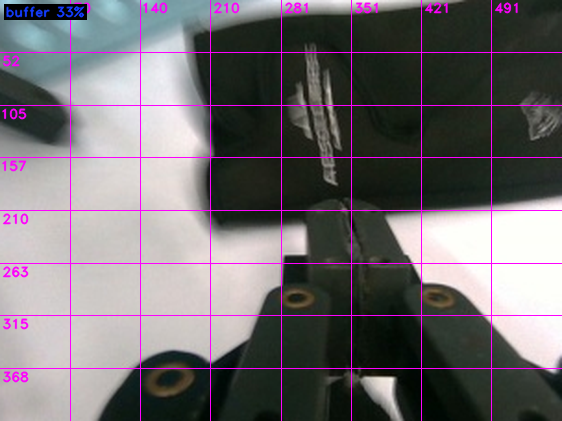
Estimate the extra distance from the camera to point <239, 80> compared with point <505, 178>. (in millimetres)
The gap is 20 millimetres.
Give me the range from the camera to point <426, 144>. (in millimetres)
I'd estimate 111 millimetres.
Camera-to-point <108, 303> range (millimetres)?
Roughly 132 millimetres from the viewpoint.
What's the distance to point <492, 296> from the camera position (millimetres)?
The camera is 126 millimetres from point <492, 296>.
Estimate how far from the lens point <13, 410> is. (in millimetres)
Around 120 millimetres.
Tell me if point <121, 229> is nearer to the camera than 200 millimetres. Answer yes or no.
yes
